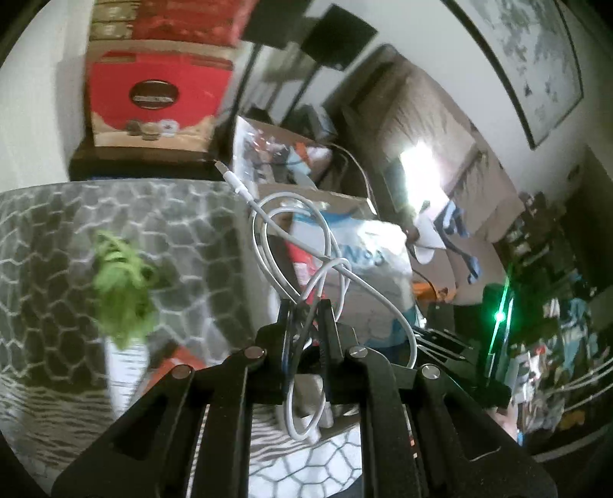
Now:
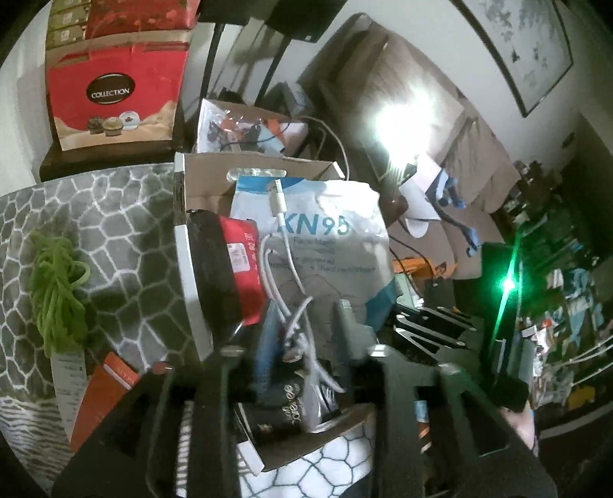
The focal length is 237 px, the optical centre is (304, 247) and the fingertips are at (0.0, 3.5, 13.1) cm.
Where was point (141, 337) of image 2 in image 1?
[206, 335]
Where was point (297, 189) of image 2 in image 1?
[343, 223]
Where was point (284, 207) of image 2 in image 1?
[330, 237]
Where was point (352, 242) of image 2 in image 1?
[385, 273]
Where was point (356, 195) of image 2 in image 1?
[390, 235]
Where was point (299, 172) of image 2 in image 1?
[339, 205]
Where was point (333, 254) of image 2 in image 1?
[369, 280]
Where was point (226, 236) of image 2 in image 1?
[292, 256]
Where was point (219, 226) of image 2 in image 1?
[285, 248]
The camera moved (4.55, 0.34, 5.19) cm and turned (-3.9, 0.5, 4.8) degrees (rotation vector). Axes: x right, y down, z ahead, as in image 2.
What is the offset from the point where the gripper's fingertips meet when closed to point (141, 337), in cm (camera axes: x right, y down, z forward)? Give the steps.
Match in image 1: (206, 335)
Lens distortion: too large to triangulate
Depth by eye ≈ 14.7 cm
Right of the camera ≈ -13.1 cm
Down from the camera ≈ 7.3 cm
Offset = (right, down, depth) − fingertips = (-13.1, 7.3, 14.7) − (0.0, 3.5, 13.1) = (-13.1, 3.8, 1.6) cm
Would closing now pinch that exact spot? no
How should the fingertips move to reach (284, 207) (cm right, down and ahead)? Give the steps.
Match in image 1: (330, 237)
Lens distortion: small
Corrected for the turn = (330, 237) rotated by (3.9, -0.5, -4.8) degrees = (326, 219)
Shift in x = 326 − 284 = 42 px
Pixels from centre = 326 − 304 = 22 px
Depth = (focal length × move right − pixels from centre × move ahead) / shift = (237 × 4.55 − 22 × 5.19) / 42 = (1078.35 − 114.18) / 42 = 964.17 / 42 = 23.0 cm
Right of the camera = (x − centre x) × depth / focal length = (284 − 304) × 23.0 / 237 = -1.9 cm
Down from the camera = (y − centre y) × depth / focal length = (207 − 247) × 23.0 / 237 = -3.9 cm
Offset = (right, down, depth) − fingertips = (-1.9, -3.9, 23.0) − (0.0, 3.5, 13.1) = (-1.9, -7.4, 9.9) cm
Would closing now pinch that exact spot? no
